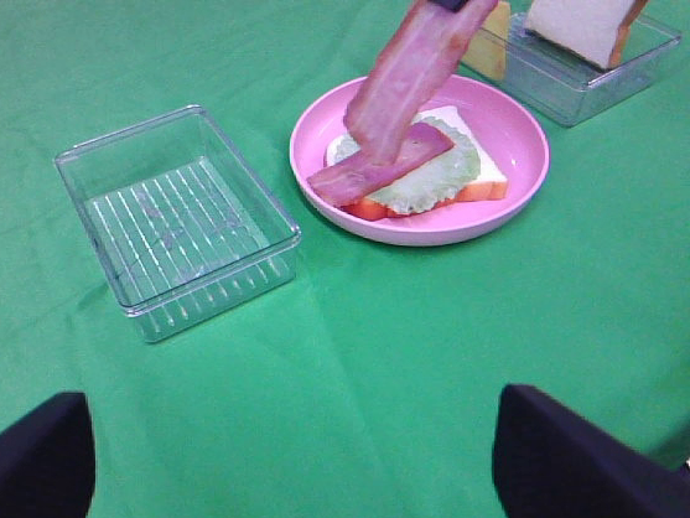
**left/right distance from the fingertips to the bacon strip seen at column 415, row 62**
I'd say 87 mm right.

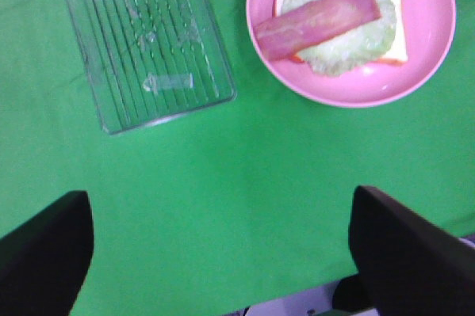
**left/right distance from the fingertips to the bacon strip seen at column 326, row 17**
I'd say 113 mm right.

